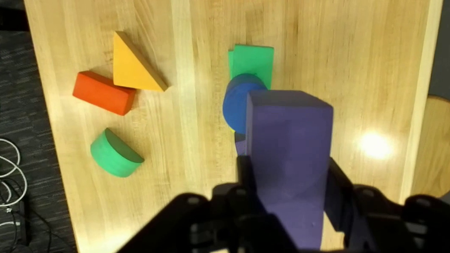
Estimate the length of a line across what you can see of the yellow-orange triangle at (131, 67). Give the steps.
Actual size: about 5.7 cm
Opposite edges: (113, 83), (144, 57)
Size in pixels = sqrt((144 - 113)^2 + (83 - 57)^2) = 40 px
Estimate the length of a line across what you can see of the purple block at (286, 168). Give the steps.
Actual size: about 3.7 cm
Opposite edges: (252, 167), (327, 171)
Size in pixels = sqrt((327 - 252)^2 + (171 - 167)^2) = 75 px
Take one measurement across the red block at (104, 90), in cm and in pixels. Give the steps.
Actual size: about 4.4 cm
Opposite edges: (98, 106), (109, 79)
Size in pixels = sqrt((109 - 98)^2 + (106 - 79)^2) = 29 px
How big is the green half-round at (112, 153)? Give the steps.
Actual size: about 7.6 cm
Opposite edges: (95, 139), (133, 172)
Size in pixels = sqrt((133 - 95)^2 + (172 - 139)^2) = 50 px
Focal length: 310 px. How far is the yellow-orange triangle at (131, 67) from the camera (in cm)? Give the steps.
Depth = focal length * actual size / size in pixels = 310 * 5.7 / 40 = 44.2 cm
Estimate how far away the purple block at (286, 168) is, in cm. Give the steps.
Depth = focal length * actual size / size in pixels = 310 * 3.7 / 75 = 15.3 cm
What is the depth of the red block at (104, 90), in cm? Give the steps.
Depth = focal length * actual size / size in pixels = 310 * 4.4 / 29 = 47.0 cm
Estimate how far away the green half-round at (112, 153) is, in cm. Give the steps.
Depth = focal length * actual size / size in pixels = 310 * 7.6 / 50 = 47.1 cm
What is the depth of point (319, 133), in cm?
15.0
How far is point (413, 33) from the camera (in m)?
0.48
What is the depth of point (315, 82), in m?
0.49
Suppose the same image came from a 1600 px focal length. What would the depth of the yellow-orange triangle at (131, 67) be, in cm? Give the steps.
Depth = focal length * actual size / size in pixels = 1600 * 5.7 / 40 = 228.0 cm
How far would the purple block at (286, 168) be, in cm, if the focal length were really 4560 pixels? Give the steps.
Depth = focal length * actual size / size in pixels = 4560 * 3.7 / 75 = 225.0 cm
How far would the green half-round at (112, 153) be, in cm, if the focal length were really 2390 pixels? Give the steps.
Depth = focal length * actual size / size in pixels = 2390 * 7.6 / 50 = 363.3 cm
